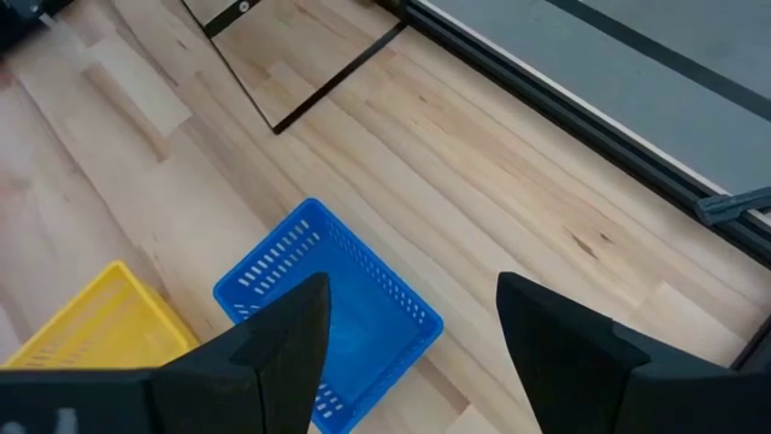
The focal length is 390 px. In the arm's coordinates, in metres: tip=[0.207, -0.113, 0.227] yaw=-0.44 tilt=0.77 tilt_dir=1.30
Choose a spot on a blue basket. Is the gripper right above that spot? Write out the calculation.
Blue basket: at (387, 324)
Going straight down, the gripper lands at: (438, 352)
Offset right in the image ≈ -0.044 m
Offset up in the image ≈ 0.023 m
Image right, in the arm's axes = (cos(yaw), sin(yaw)) = (cos(-0.44), sin(-0.44)) = (0.905, -0.426)
Image up, in the arm's axes = (-sin(yaw), cos(yaw)) = (0.426, 0.905)
Move = offset right × image right + offset up × image up = -0.044 × (0.905, -0.426) + 0.023 × (0.426, 0.905) = (-0.030, 0.040) m
Target = tip + move = (0.207, -0.113) + (-0.030, 0.040) = (0.177, -0.073) m
Length of the move = √((-0.030)² + 0.040²) = 0.050 m
Lined up (within 0.02 m)? 0.050 ≥ 0.02, so no
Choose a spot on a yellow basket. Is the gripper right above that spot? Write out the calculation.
Yellow basket: at (116, 329)
Going straight down, the gripper lands at: (438, 352)
Offset right in the image ≈ -0.299 m
Offset up in the image ≈ 0.020 m
Image right, in the arm's axes = (cos(yaw), sin(yaw)) = (cos(-0.44), sin(-0.44)) = (0.905, -0.426)
Image up, in the arm's axes = (-sin(yaw), cos(yaw)) = (0.426, 0.905)
Move = offset right × image right + offset up × image up = -0.299 × (0.905, -0.426) + 0.020 × (0.426, 0.905) = (-0.262, 0.145) m
Target = tip + move = (0.207, -0.113) + (-0.262, 0.145) = (-0.055, 0.032) m
Length of the move = √((-0.262)² + 0.145²) = 0.299 m
Lined up (within 0.02 m)? 0.299 ≥ 0.02, so no
